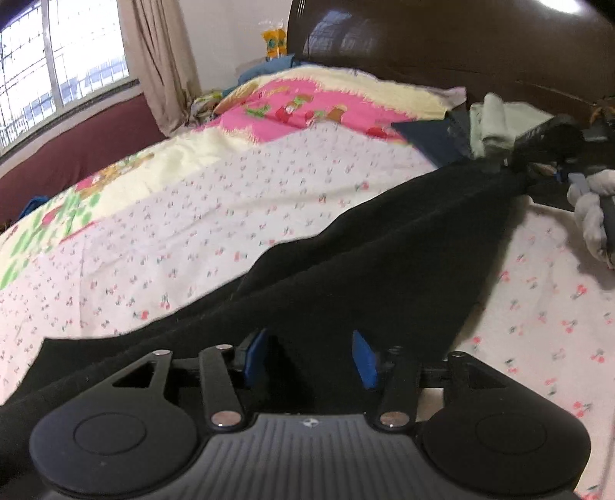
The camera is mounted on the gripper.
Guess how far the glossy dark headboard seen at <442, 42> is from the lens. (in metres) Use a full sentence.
The glossy dark headboard seen at <442, 42> is at a depth of 0.587 m.

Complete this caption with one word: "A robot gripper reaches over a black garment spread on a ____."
Bed

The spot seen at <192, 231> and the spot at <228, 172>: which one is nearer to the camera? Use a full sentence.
Of the spot seen at <192, 231> and the spot at <228, 172>, the camera is closer to the spot seen at <192, 231>.

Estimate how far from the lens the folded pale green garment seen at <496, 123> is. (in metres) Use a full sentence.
The camera depth at the folded pale green garment seen at <496, 123> is 0.356 m.

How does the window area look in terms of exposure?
Bright and overexposed

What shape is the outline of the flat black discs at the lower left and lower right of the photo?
Round

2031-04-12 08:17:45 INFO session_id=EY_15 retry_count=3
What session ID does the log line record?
The log line records the session ID EY_15.

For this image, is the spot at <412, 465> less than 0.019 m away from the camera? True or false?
False

